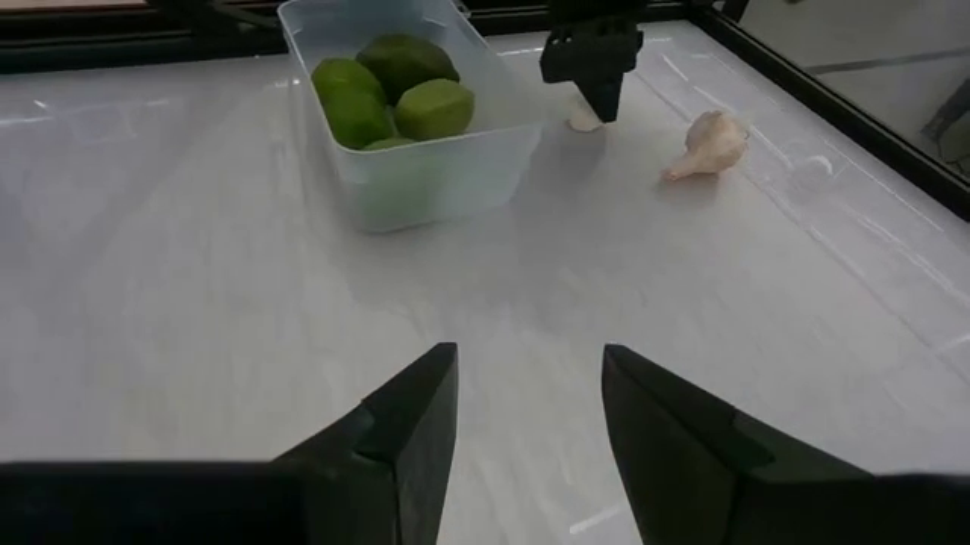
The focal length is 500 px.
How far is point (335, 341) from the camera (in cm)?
25.0
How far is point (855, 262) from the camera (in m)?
0.34
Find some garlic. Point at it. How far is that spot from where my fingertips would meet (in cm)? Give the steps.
Where the fingertips would meet: at (536, 359), depth ≈ 10.9 cm
Garlic: at (716, 143), depth ≈ 35.4 cm
Forward = object depth - fingertip depth = 35.4 - 10.9 = 24.5 cm
Right of the fingertips ≈ 15.3 cm
Down from the fingertips ≈ -11.4 cm
Distance = √(forward² + right² + down²) = √(24.5² + 15.3² + (-11.4)²) = 31.1 cm
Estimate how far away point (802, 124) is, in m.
0.45
